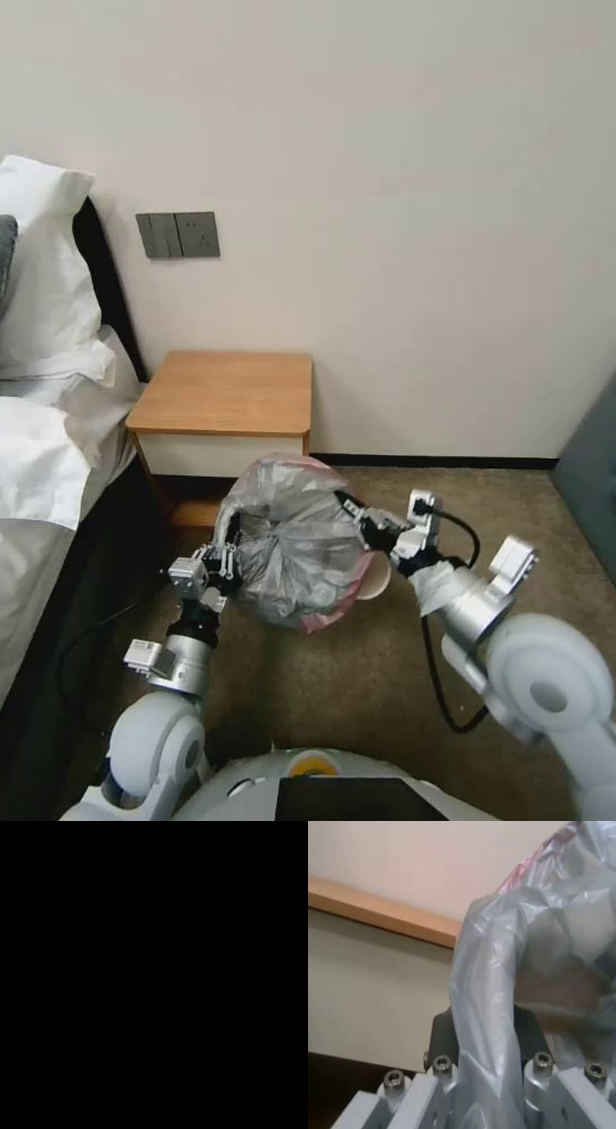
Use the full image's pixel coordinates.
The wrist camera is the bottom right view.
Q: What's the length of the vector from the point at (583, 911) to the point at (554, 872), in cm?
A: 2.5
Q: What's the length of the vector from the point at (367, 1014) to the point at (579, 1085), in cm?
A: 32.3
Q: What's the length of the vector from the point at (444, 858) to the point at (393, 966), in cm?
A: 35.8
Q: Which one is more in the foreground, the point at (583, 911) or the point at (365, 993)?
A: point at (583, 911)
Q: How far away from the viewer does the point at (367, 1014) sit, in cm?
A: 35.2
